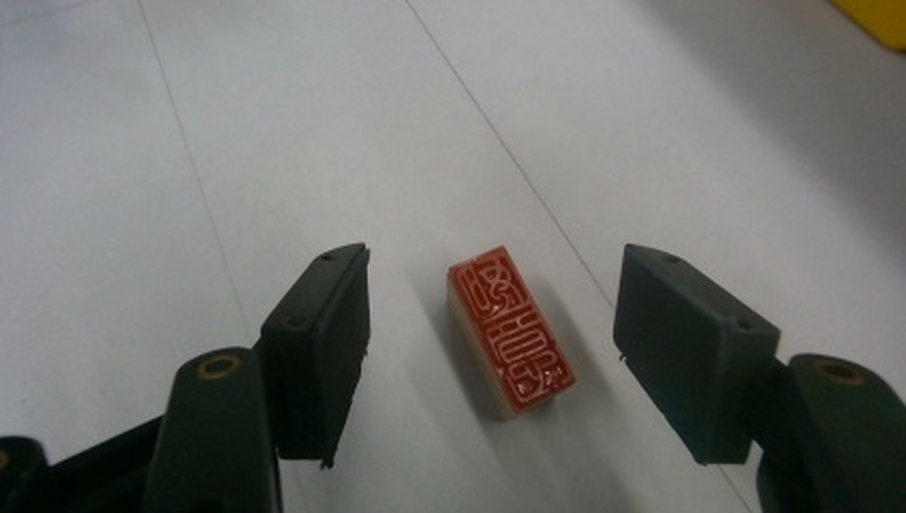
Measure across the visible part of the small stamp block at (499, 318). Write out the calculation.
Physical size ≈ 3.5 cm
Edges: (470, 260), (541, 401)
Apparent size = √((541 - 470)² + (401 - 260)²) = 158 px
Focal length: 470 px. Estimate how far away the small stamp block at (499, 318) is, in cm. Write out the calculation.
Depth = focal length × physical size / apparent size = 470 × 3.5 / 158 = 10.4 cm
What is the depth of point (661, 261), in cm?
8.9
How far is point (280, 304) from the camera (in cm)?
7.3
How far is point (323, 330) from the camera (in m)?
0.069
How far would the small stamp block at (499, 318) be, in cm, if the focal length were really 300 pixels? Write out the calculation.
Depth = focal length × physical size / apparent size = 300 × 3.5 / 158 = 6.6 cm
